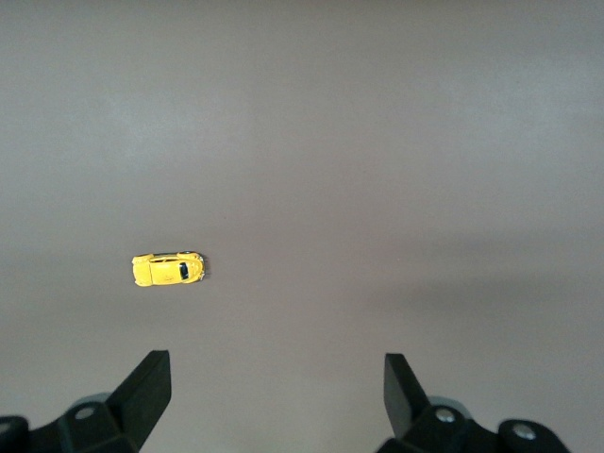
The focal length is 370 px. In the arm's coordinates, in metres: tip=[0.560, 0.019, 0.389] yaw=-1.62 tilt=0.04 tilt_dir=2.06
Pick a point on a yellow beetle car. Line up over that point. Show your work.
Yellow beetle car: pixel (183, 266)
Going straight down, the gripper lands at: (304, 232)
Offset right in the image ≈ -0.175 m
Offset up in the image ≈ -0.045 m
Image right, in the arm's axes = (cos(yaw), sin(yaw)) = (cos(-1.62), sin(-1.62)) = (-0.049, -0.999)
Image up, in the arm's axes = (-sin(yaw), cos(yaw)) = (0.999, -0.049)
Move = offset right * image right + offset up * image up = -0.175 * (-0.049, -0.999) + (-0.045) * (0.999, -0.049) = (-0.036, 0.177) m
Target = tip + move = (0.560, 0.019) + (-0.036, 0.177) = (0.524, 0.196) m
Length of the move = sqrt((-0.036)^2 + 0.177^2) = 0.181 m
Lined up before moving (within 0.02 m)? 0.181 >= 0.02, so no
